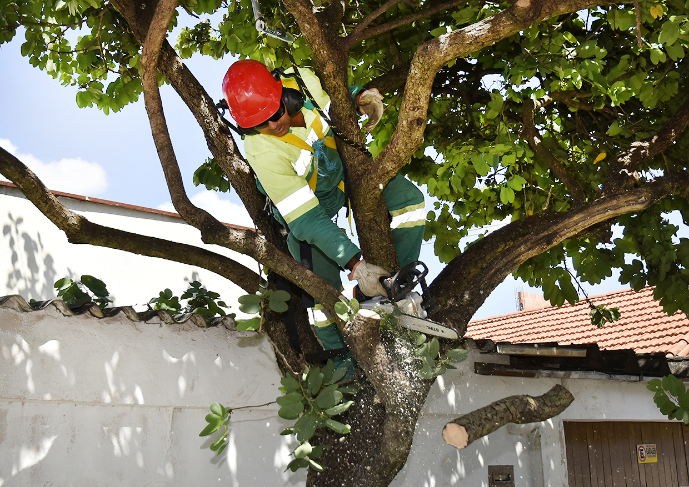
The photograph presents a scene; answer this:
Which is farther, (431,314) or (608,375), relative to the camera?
(608,375)

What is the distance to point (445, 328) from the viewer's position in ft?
9.38

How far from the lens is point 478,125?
16.3 ft

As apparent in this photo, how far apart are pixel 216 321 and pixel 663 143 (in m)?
3.64

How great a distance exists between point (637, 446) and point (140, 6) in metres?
6.85

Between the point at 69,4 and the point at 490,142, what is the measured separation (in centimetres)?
300

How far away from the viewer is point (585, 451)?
598 cm

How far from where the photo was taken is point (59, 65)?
4941mm

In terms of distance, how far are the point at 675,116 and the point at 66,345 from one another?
15.5ft

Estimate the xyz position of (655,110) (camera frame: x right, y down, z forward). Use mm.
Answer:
(2752, -1178, 4836)

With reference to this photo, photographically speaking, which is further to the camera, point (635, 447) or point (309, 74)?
point (635, 447)

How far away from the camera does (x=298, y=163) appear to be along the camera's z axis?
321cm

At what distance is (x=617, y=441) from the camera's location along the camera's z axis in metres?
6.31

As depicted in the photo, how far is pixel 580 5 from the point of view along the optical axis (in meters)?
2.78

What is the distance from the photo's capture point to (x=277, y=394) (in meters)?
4.22

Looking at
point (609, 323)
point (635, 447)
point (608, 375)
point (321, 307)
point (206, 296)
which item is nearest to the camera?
point (321, 307)

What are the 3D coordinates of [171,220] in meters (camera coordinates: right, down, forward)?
(-2.53, -0.33, 8.00)

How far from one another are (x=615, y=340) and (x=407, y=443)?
7080 mm

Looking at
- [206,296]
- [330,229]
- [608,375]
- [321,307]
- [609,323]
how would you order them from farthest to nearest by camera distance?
[609,323] → [608,375] → [206,296] → [321,307] → [330,229]

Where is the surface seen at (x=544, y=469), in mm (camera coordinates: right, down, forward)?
(1913, 2160, 5227)

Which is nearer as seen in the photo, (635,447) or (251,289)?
(251,289)

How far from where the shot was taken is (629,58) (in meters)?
3.98

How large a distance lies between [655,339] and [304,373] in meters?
7.13
